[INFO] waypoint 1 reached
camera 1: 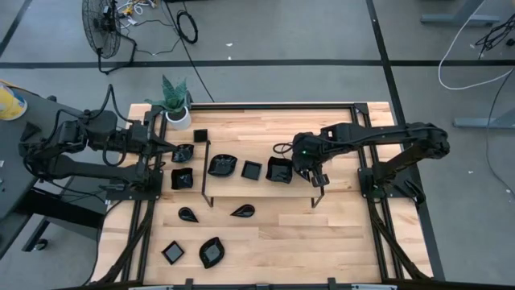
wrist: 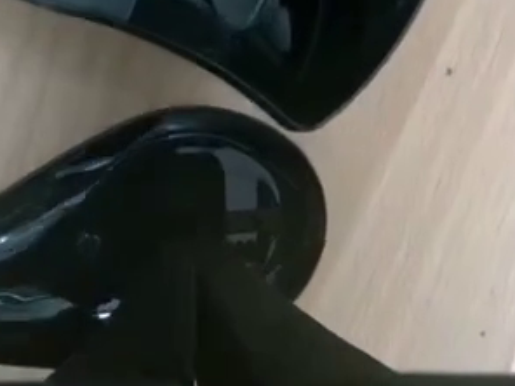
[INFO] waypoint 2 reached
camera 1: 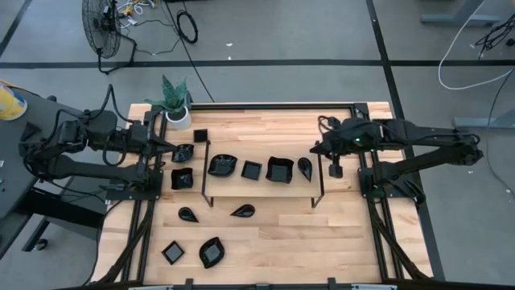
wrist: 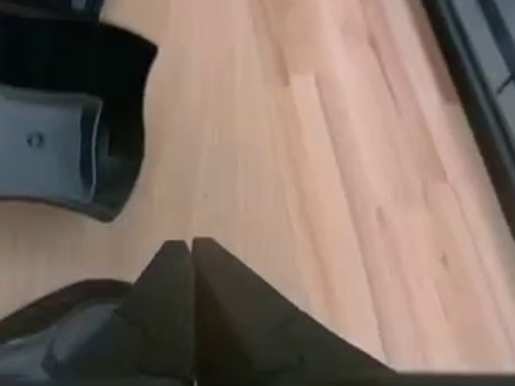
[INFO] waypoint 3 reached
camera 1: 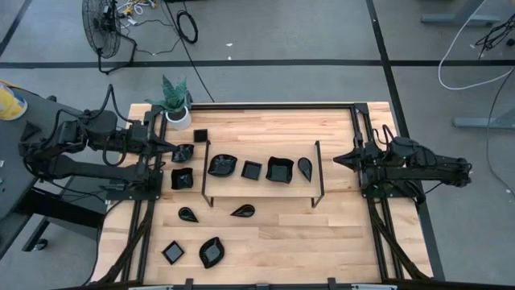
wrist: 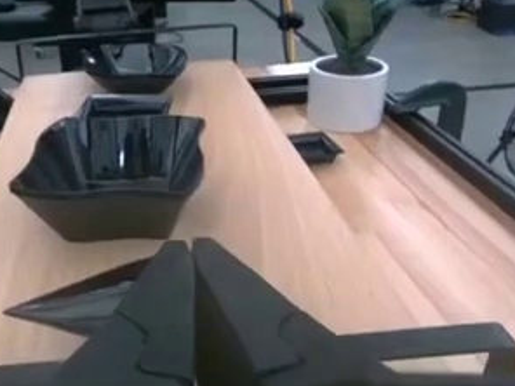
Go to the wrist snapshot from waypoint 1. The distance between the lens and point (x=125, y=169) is 105 millimeters.
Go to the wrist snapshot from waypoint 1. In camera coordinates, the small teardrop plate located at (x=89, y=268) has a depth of 101 millimeters.
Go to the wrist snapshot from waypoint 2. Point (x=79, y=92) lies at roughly 236 millimeters from the camera.
